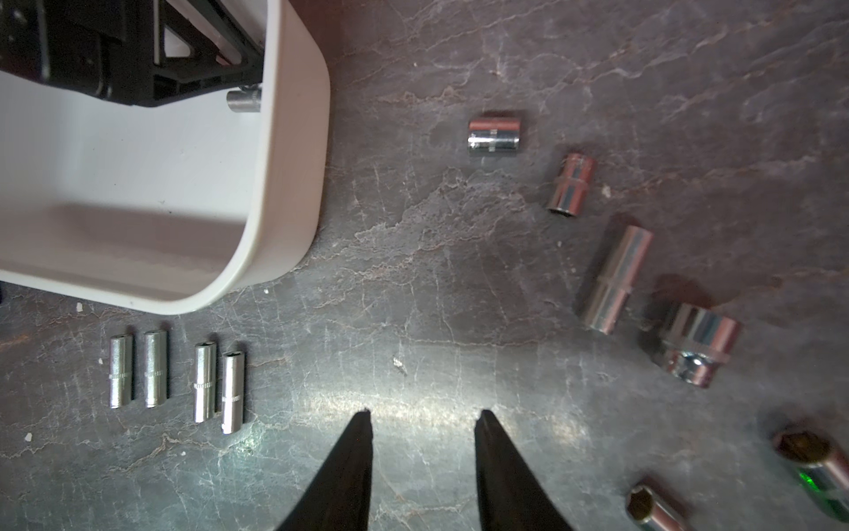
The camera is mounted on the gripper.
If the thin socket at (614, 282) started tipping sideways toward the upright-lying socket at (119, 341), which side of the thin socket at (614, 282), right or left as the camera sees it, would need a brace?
left
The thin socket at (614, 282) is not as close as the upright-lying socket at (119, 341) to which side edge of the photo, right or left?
left
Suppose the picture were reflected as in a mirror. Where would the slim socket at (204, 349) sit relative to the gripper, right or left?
right
